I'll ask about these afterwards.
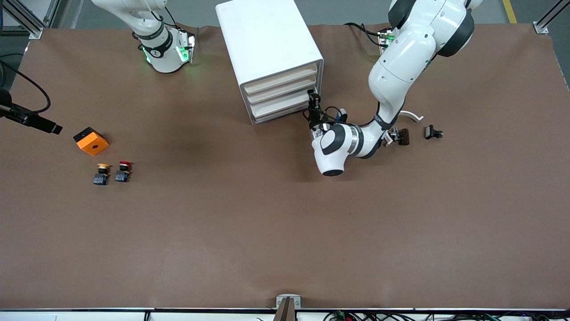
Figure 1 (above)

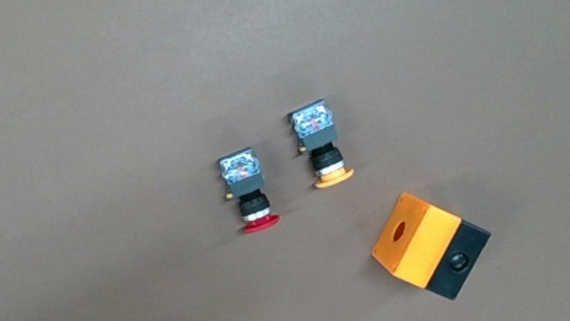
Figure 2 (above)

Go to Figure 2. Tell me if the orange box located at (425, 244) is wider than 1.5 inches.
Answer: Yes
